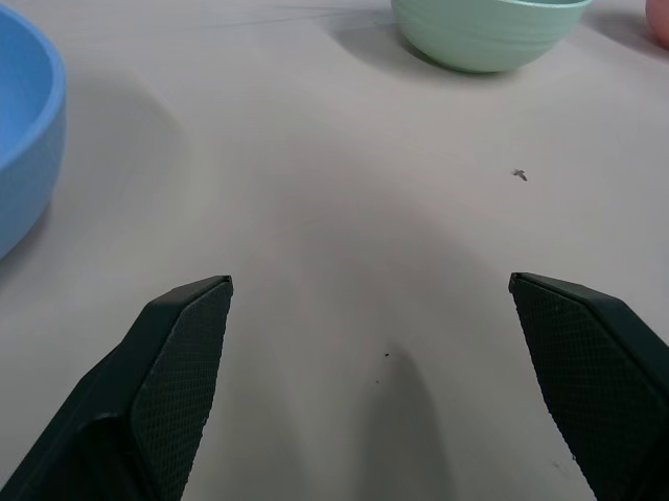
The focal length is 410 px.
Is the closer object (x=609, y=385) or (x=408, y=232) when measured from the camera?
(x=609, y=385)

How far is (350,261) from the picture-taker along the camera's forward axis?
164 mm

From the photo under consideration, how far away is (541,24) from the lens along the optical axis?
0.233m

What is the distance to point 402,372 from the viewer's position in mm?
134

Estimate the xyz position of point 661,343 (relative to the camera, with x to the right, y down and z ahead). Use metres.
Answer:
(0.052, 0.015, 0.064)

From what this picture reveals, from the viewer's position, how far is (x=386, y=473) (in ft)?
0.371

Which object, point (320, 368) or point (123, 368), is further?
point (320, 368)

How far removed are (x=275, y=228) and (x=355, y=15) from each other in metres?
0.249

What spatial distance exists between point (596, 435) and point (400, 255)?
10.6cm

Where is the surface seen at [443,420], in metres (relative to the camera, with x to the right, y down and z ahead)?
(0.033, 0.051, 0.125)

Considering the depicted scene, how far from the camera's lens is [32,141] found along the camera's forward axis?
11.1 centimetres

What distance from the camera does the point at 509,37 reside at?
241 millimetres

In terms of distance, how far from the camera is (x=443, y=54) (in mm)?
266

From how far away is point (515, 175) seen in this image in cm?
22.0

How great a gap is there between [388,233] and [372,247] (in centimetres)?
1.2

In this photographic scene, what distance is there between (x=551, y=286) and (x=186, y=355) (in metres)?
0.074

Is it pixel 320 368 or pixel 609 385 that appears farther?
pixel 320 368

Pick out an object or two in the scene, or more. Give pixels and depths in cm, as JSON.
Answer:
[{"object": "blue bowl", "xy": [20, 157], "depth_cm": 10.8}]
